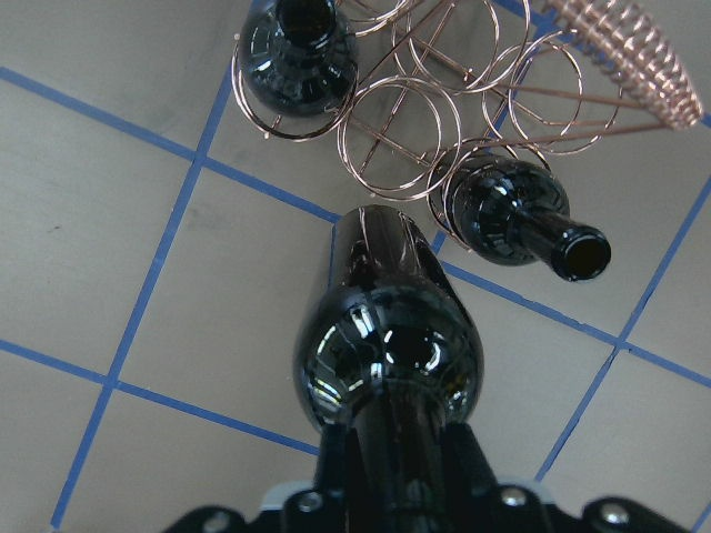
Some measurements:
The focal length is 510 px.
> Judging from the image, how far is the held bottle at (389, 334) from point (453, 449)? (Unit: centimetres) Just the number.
4
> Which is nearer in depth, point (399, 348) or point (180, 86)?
point (399, 348)
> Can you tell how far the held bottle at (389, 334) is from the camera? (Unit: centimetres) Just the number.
17
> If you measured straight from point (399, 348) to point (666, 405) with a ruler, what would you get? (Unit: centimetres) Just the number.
55
